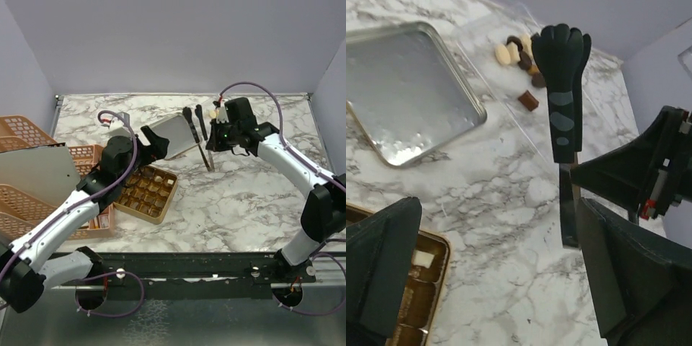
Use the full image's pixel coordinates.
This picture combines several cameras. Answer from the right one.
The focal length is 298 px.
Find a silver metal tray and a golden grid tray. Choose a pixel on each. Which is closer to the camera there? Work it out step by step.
Silver metal tray: at (398, 88), depth: about 40.9 cm
Golden grid tray: at (429, 247), depth: about 32.7 cm
Comparison: 32.7 < 40.9
Answer: golden grid tray
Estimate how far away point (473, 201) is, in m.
0.43
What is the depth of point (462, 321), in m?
0.37
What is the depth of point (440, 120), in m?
0.43
